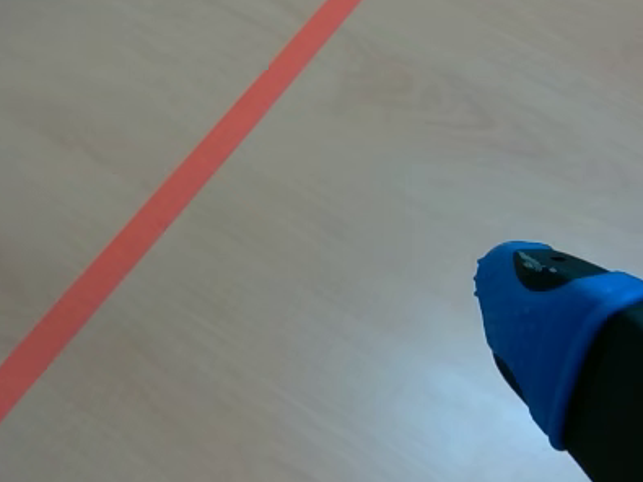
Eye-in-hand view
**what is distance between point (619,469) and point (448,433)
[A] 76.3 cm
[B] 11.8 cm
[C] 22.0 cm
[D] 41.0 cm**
C

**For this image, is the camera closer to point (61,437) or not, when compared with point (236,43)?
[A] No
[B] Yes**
B

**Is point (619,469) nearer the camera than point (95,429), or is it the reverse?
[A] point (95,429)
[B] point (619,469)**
B

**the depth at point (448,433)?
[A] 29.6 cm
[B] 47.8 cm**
A

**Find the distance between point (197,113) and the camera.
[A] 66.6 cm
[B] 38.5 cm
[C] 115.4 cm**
B

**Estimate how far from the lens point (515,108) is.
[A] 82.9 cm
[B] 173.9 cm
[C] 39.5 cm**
C

